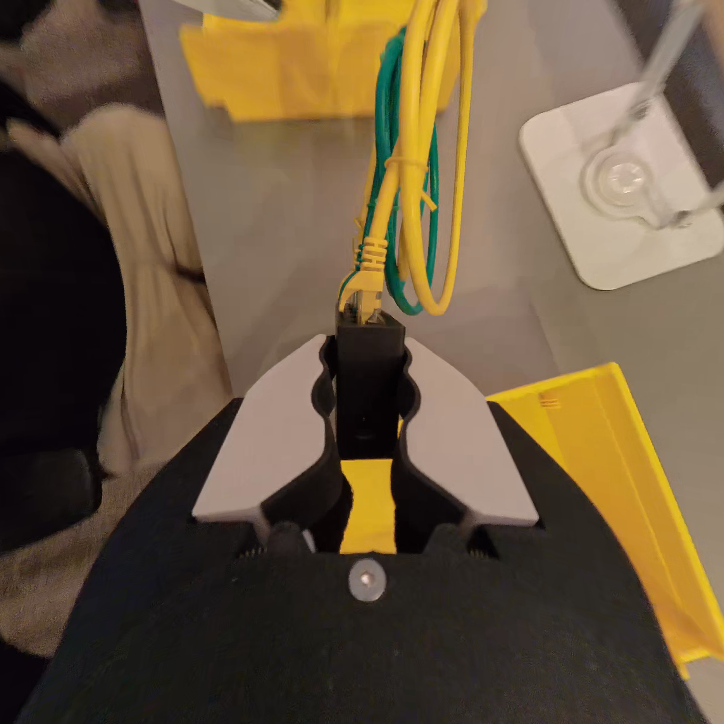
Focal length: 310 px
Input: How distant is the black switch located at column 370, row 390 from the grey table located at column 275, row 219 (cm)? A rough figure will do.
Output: 34
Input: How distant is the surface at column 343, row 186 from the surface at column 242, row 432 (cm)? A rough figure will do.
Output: 38
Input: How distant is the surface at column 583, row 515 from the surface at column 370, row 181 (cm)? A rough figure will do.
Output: 26
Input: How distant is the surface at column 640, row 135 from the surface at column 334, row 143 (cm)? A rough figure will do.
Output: 36
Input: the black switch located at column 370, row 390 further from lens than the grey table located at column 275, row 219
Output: no
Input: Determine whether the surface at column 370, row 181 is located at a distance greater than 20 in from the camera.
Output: no
